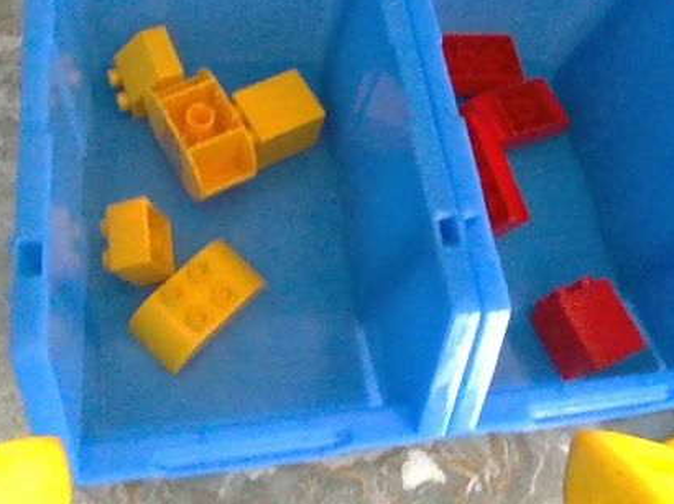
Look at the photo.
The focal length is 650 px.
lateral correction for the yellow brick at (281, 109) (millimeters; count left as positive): +16
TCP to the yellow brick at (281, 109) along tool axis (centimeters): 25.7
